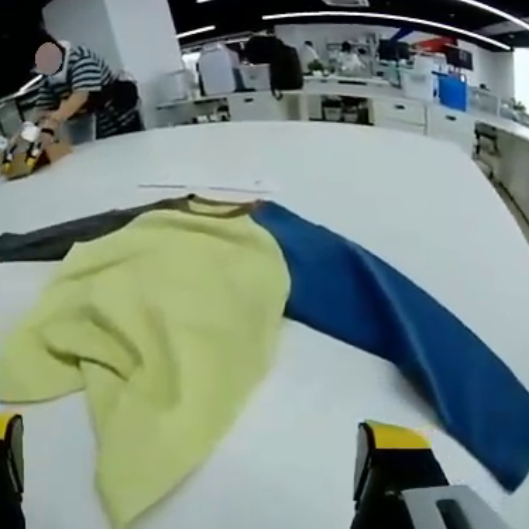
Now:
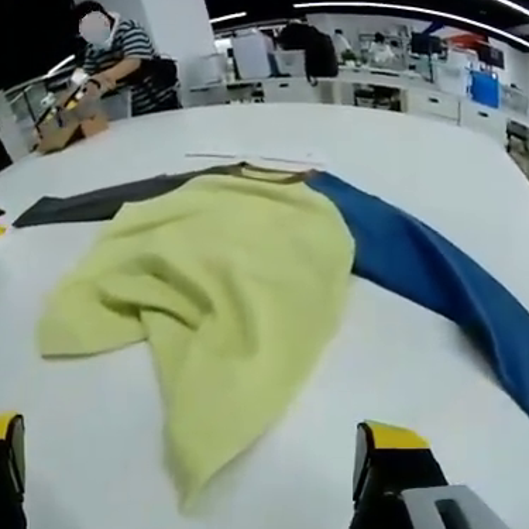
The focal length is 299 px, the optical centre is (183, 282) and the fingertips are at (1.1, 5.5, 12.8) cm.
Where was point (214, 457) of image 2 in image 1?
[136, 501]
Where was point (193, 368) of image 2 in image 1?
[121, 419]
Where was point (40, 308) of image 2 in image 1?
out of view
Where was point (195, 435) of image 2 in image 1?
[121, 480]
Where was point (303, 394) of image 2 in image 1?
[223, 442]
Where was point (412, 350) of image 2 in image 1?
[341, 396]
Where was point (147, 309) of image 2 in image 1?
[85, 360]
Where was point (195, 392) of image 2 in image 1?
[121, 443]
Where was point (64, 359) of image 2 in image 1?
[16, 404]
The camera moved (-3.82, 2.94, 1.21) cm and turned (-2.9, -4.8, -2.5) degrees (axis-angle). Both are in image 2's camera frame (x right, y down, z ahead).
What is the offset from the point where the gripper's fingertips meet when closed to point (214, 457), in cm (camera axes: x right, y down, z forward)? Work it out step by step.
In image 1: (136, 501)
Lens distortion: too large to triangulate
Depth by eye ≈ 13.7 cm
Right of the camera ≈ 1.6 cm
Down from the camera ≈ 9.2 cm
Offset = (right, down, depth) − fingertips = (1.6, 9.2, 13.7) − (1.1, 5.5, 12.8) = (0.5, 3.7, 0.9) cm
Between the fingers? no
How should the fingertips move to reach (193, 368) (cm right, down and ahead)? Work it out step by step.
In image 1: (121, 419)
Lens distortion: too large to triangulate
Depth by eye ≈ 18.9 cm
Right of the camera ≈ 0.7 cm
Down from the camera ≈ 5.6 cm
Offset = (right, down, depth) − fingertips = (0.7, 5.6, 18.9) − (1.1, 5.5, 12.8) = (-0.4, 0.1, 6.1) cm
Between the fingers? no
